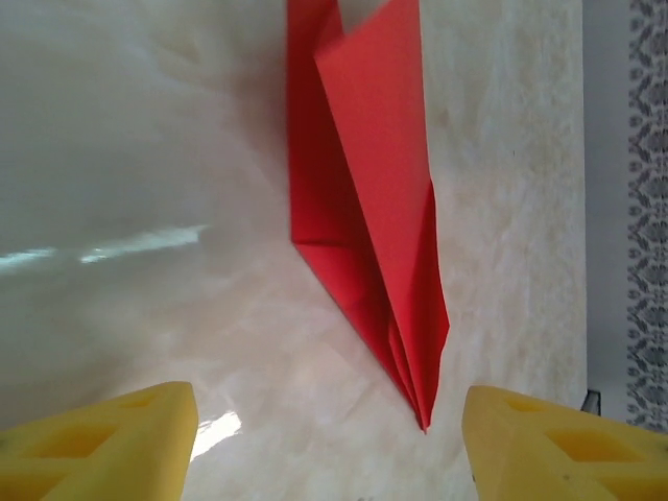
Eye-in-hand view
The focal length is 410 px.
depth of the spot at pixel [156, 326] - 10.7 cm
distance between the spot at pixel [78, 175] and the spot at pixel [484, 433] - 10.4 cm
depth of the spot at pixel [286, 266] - 13.9 cm
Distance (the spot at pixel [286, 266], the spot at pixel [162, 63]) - 7.0 cm
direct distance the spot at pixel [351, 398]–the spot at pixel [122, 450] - 11.7 cm
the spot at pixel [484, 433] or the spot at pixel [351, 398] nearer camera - the spot at pixel [484, 433]
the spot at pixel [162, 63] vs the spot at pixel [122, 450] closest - the spot at pixel [122, 450]
